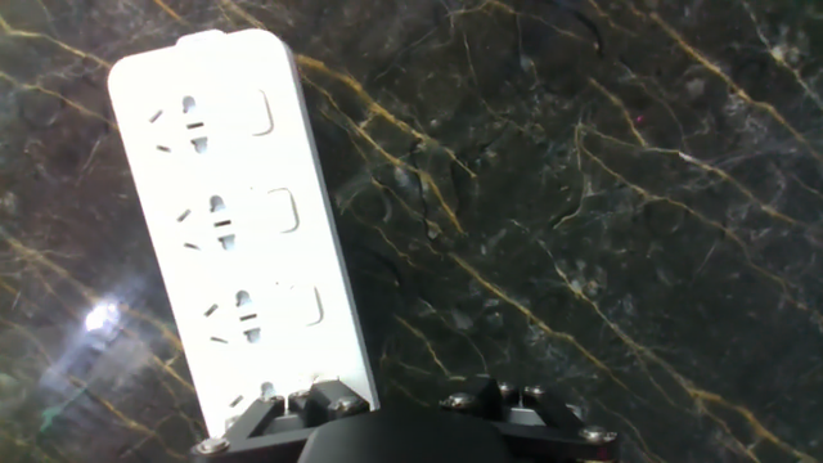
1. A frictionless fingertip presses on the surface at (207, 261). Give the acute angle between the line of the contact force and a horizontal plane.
about 89°
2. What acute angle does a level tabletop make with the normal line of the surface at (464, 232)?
about 90°
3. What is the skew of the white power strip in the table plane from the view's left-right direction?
about 77°
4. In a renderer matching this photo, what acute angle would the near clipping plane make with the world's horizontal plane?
about 8°
